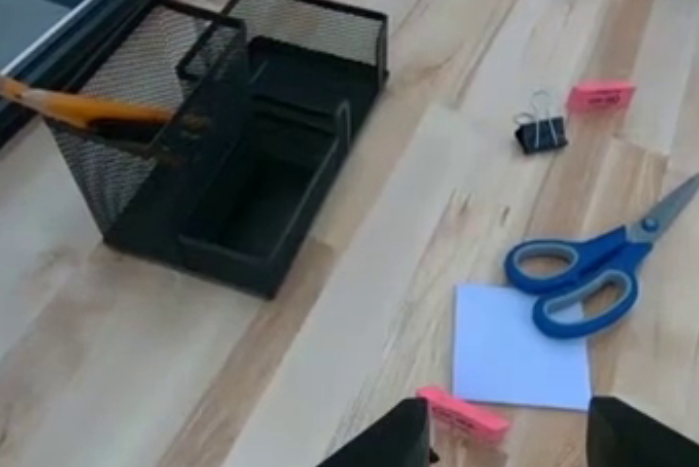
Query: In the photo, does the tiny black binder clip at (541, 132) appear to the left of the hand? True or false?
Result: False.
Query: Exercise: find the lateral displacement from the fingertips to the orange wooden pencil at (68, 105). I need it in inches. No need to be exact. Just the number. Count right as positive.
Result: -7
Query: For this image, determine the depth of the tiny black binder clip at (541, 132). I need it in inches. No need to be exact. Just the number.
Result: 18
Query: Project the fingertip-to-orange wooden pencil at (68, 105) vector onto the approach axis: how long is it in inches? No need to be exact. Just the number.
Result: 9
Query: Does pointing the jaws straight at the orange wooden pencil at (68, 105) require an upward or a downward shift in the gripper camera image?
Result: up
